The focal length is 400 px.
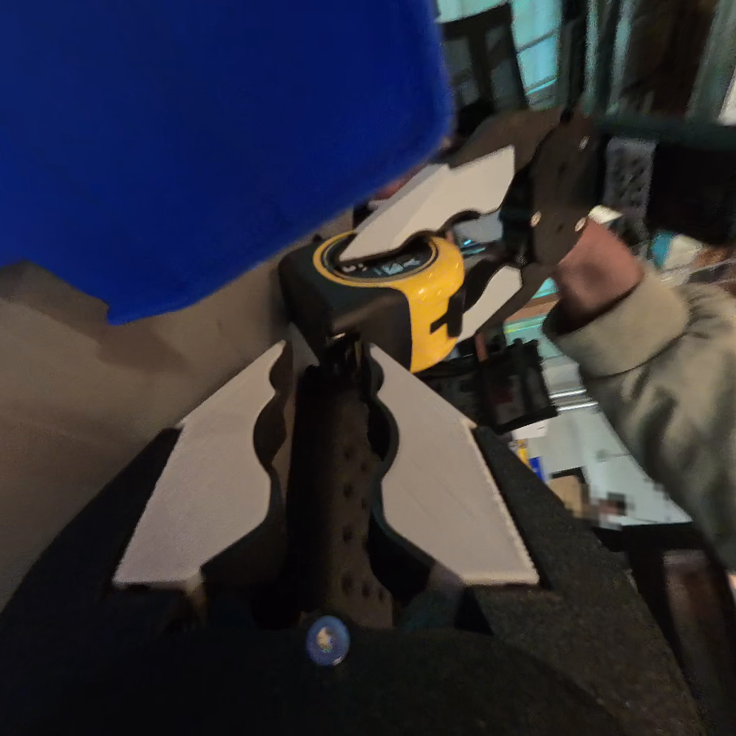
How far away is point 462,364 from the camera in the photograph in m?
2.11

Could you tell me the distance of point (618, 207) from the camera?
0.23 m

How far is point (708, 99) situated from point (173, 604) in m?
4.45

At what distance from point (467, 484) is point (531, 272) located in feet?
0.66

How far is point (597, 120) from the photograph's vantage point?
23.9cm

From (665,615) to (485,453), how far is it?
67.3 centimetres

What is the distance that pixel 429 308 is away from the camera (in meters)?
0.17

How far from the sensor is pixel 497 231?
25.8cm

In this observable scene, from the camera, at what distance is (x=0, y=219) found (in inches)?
2.40

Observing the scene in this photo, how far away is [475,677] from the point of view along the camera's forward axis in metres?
0.05

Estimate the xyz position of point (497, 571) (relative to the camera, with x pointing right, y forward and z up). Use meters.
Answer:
(0.020, 0.065, -0.033)

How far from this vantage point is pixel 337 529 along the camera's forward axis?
185mm

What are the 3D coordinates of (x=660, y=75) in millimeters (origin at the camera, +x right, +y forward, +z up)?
(3275, 4979, 3308)

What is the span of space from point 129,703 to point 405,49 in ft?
0.25

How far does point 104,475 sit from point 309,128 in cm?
10.3

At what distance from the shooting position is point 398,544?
0.07m

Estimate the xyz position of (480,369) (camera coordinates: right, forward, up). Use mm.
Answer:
(552, 2063, -14)
